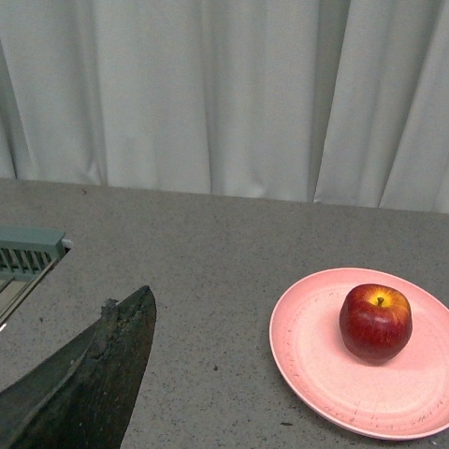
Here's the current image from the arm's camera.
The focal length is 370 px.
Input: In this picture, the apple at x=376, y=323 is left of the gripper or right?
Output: right
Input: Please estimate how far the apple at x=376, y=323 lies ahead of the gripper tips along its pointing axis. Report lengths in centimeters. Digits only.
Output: 19.8
